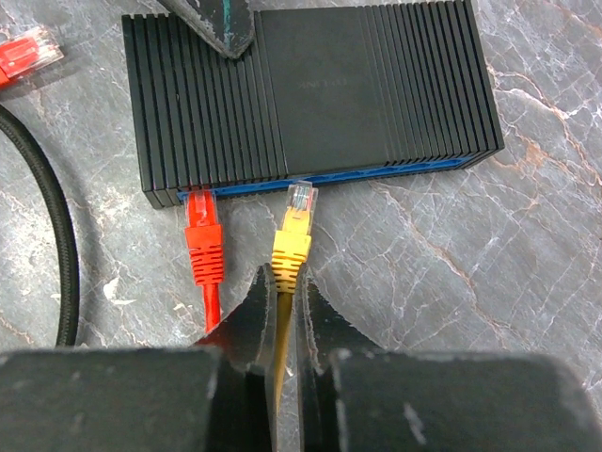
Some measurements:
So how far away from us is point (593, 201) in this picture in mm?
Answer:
199 millimeters.
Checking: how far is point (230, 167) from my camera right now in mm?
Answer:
142 millimeters.
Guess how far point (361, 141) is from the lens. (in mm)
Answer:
150 millimeters.
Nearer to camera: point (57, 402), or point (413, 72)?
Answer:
Point (57, 402).
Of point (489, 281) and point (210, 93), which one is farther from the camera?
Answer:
Point (489, 281).
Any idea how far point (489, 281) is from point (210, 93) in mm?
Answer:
143 millimeters.
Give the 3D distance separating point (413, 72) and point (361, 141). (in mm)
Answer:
36 millimeters.
